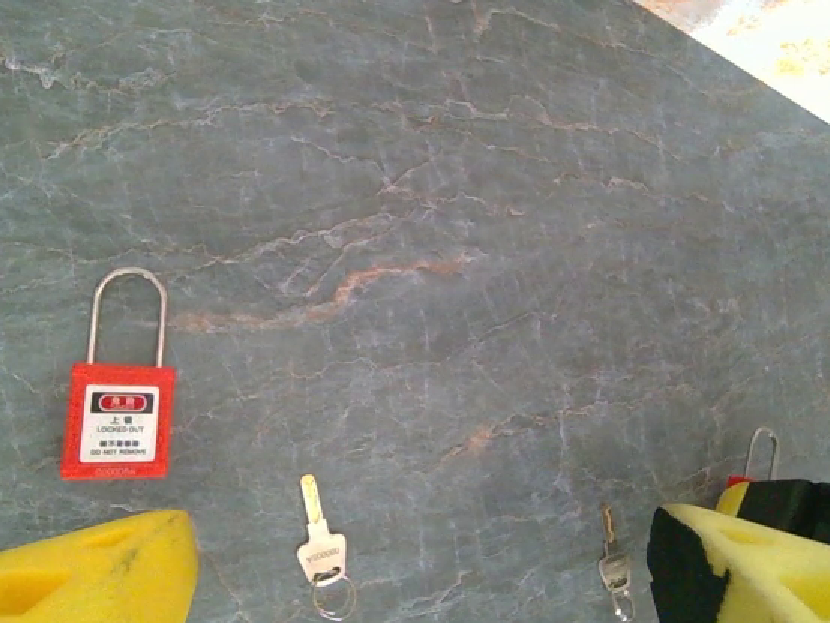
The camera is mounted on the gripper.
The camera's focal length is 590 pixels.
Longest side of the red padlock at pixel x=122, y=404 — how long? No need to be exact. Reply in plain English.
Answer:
Measured along its longest side, the red padlock at pixel x=122, y=404 is about 9 cm.
